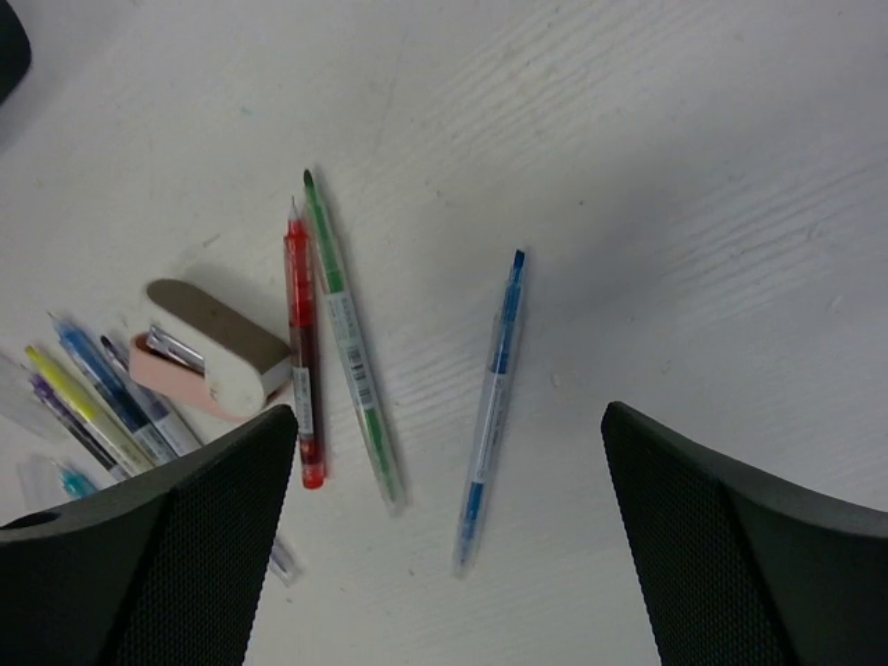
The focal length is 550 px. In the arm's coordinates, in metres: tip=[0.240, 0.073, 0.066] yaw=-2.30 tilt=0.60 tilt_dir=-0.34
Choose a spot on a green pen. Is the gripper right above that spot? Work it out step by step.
Green pen: at (337, 297)
Where the gripper would land: (490, 341)
Error right in the image ≈ -0.057 m
Error up in the image ≈ 0.015 m
Image right, in the arm's axes = (cos(yaw), sin(yaw)) = (cos(-2.30), sin(-2.30)) = (-0.666, -0.746)
Image up, in the arm's axes = (-sin(yaw), cos(yaw)) = (0.746, -0.666)
Move = error right × image right + error up × image up = -0.057 × (-0.666, -0.746) + 0.015 × (0.746, -0.666) = (0.049, 0.033) m
Goal = tip + move = (0.240, 0.073) + (0.049, 0.033) = (0.289, 0.106) m
Length of the move = √(0.049² + 0.033²) = 0.059 m
Lined up (within 0.02 m)? 0.059 ≥ 0.02, so no
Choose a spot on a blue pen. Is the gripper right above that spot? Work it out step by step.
Blue pen: at (75, 340)
Where the gripper would land: (490, 341)
Error right in the image ≈ -0.189 m
Error up in the image ≈ -0.013 m
Image right, in the arm's axes = (cos(yaw), sin(yaw)) = (cos(-2.30), sin(-2.30)) = (-0.666, -0.746)
Image up, in the arm's axes = (-sin(yaw), cos(yaw)) = (0.746, -0.666)
Move = error right × image right + error up × image up = -0.189 × (-0.666, -0.746) + (-0.013) × (0.746, -0.666) = (0.116, 0.150) m
Goal = tip + move = (0.240, 0.073) + (0.116, 0.150) = (0.356, 0.223) m
Length of the move = √(0.116² + 0.150²) = 0.190 m
Lined up (within 0.02 m)? 0.190 ≥ 0.02, so no
